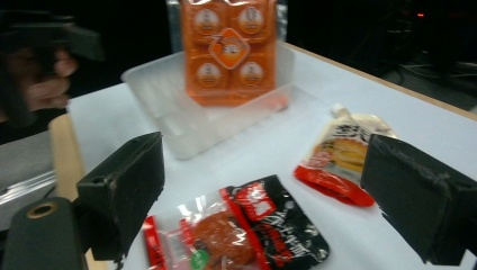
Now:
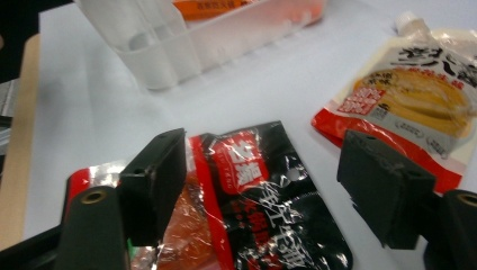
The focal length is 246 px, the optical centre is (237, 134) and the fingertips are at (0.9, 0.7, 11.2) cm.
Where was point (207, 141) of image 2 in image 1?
[232, 190]
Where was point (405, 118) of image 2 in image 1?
[344, 168]
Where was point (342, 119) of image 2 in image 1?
[311, 171]
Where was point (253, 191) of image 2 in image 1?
[268, 217]
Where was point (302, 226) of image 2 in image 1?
[300, 234]
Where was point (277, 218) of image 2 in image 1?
[284, 231]
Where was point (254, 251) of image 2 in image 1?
[275, 250]
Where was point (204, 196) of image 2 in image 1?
[240, 223]
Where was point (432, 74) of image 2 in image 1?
[354, 141]
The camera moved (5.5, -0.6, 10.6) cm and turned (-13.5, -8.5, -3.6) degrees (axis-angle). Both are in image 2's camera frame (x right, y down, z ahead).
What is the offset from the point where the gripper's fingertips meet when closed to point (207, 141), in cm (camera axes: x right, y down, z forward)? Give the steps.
Same point in image 1: (232, 190)
Lens distortion: small
Corrected for the turn = (232, 190) rotated by (13.5, 8.5, 3.6) degrees = (267, 132)
Shift in x = 267 − 207 = 60 px
Pixels from centre = 267 − 237 = 30 px
Depth = (focal length × move right − pixels from centre × move ahead) / shift = (246 × 5.5 − 30 × 10.6) / 60 = (1353 − 318) / 60 = 1035 / 60 = 17.2 cm
Right of the camera = (x − centre x) × depth / focal length = (207 − 237) × 17.2 / 246 = -2.1 cm
Down from the camera = (y − centre y) × depth / focal length = (141 − 134) × 17.2 / 246 = 0.5 cm
From the fingertips = (right, down, depth) − fingertips = (-2.1, 0.5, 17.2) − (0.9, 0.7, 11.2) = (-3.0, -0.2, 6.0) cm
Between the fingers? no
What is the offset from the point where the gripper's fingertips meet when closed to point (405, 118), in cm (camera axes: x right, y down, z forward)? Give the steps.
Same point in image 1: (344, 168)
Lens distortion: small
Corrected for the turn = (344, 168) rotated by (13.5, 8.5, 3.6) degrees = (389, 118)
Shift in x = 389 − 405 = -16 px
Pixels from centre = 389 − 237 = 152 px
Depth = (focal length × move right − pixels from centre × move ahead) / shift = (246 × 5.5 − 152 × 10.6) / (-16) = (1353 − 1611.2) / (-16) = -258.2 / (-16) = 16.1 cm
Right of the camera = (x − centre x) × depth / focal length = (405 − 237) × 16.1 / 246 = 11.0 cm
Down from the camera = (y − centre y) × depth / focal length = (118 − 134) × 16.1 / 246 = -1.0 cm
From the fingertips = (right, down, depth) − fingertips = (11.0, -1.0, 16.1) − (0.9, 0.7, 11.2) = (10.1, -1.7, 4.9) cm
Between the fingers? no
